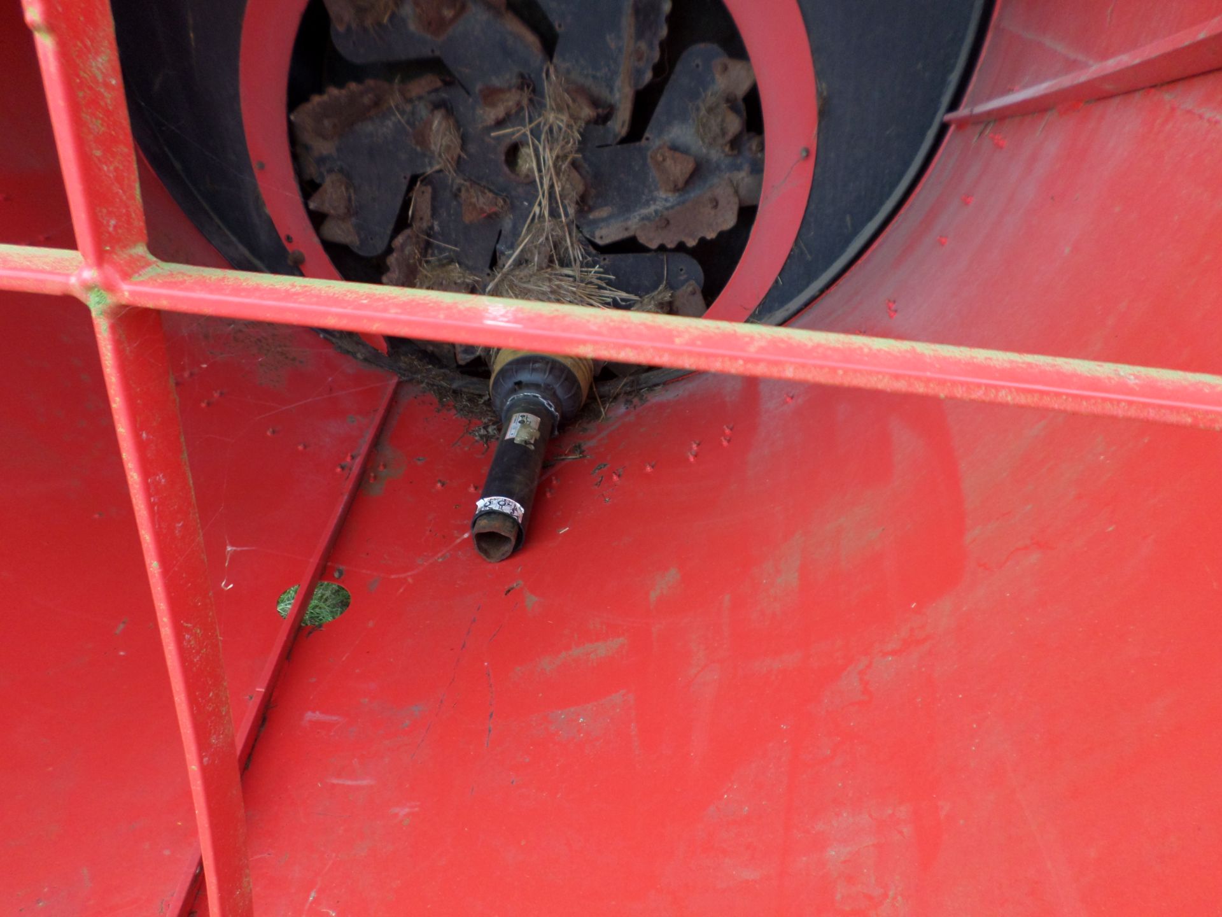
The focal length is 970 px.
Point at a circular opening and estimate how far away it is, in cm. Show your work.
Pixel: (318, 603)
Opposite edges: (276, 607), (351, 600)
Apparent span = √((351 - 276)² + (607 - 600)²) = 75 px
Real span ≈ 9.9 cm
Distance from the camera = focal length × real span / apparent span = 970 × 9.9 / 75 = 128.0 cm
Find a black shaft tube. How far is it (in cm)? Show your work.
Pixel: (512, 478)
Opposite edges: (490, 560), (534, 397)
Apparent span = √((534 - 490)² + (560 - 397)²) = 169 px
Real span ≈ 24.2 cm
Distance from the camera = focal length × real span / apparent span = 970 × 24.2 / 169 = 138.9 cm
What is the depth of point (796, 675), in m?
1.01
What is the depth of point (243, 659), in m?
1.19
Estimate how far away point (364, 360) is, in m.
1.69
